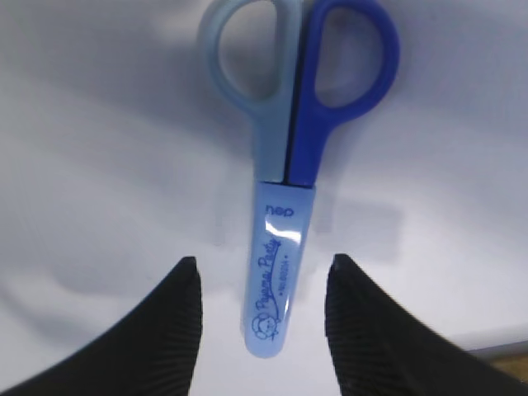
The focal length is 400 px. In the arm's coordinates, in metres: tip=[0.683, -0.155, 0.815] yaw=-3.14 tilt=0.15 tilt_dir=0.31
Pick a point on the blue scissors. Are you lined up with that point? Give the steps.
Blue scissors: at (289, 164)
Where the gripper would land: (265, 243)
Gap right in the picture ≈ 0.007 m
Gap up in the picture ≈ 0.026 m
Picture right, in the arm's axes = (cos(yaw), sin(yaw)) = (cos(-3.14), sin(-3.14)) = (-1.000, -0.002)
Picture up, in the arm's axes = (-sin(yaw), cos(yaw)) = (0.002, -1.000)
Move = gap right * picture right + gap up * picture up = 0.007 * (-1.000, -0.002) + 0.026 * (0.002, -1.000) = (-0.007, -0.026) m
Target = tip + move = (0.683, -0.155) + (-0.007, -0.026) = (0.676, -0.181) m
Distance to move = sqrt((-0.007)^2 + (-0.026)^2) = 0.027 m
Lined up (within 0.02 m)? 0.027 >= 0.02, so no
